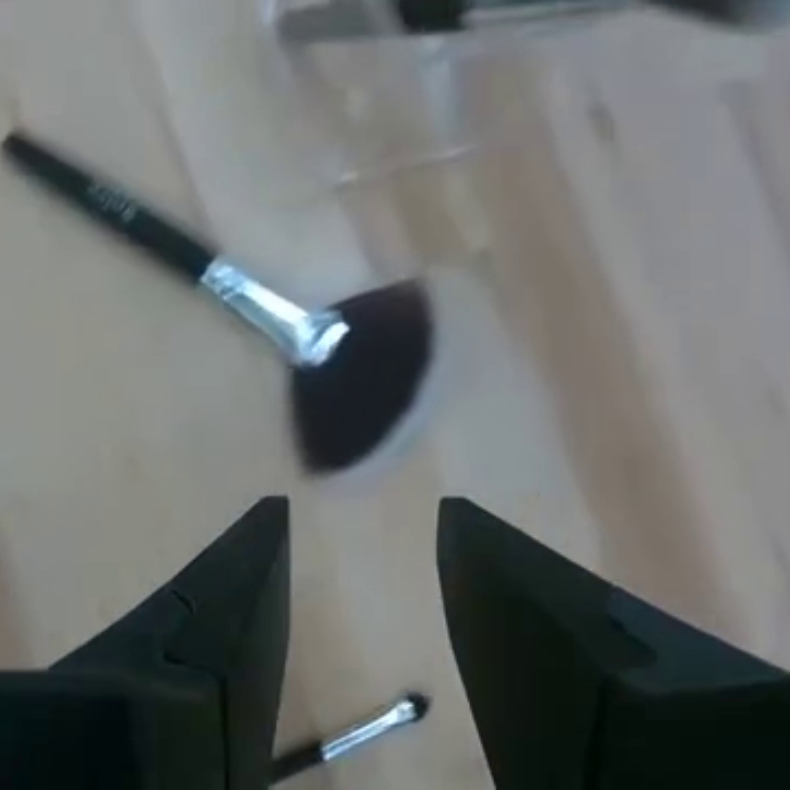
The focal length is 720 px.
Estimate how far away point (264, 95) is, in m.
0.234
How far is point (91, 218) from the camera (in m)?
0.223
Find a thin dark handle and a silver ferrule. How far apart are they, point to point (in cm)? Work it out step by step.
Thin dark handle: pixel (110, 207), depth ≈ 21.6 cm
Silver ferrule: pixel (306, 332), depth ≈ 23.2 cm
Gap in the image plane ≈ 7.0 cm
Depth gap = 23.2 - 21.6 = 1.6 cm
Distance = sqrt(gap in the image plane^2 + depth gap^2) = sqrt(7.0^2 + 1.6^2) = 7.2 cm
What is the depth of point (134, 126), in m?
0.227
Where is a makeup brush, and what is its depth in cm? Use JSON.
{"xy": [354, 347], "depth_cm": 23.4}
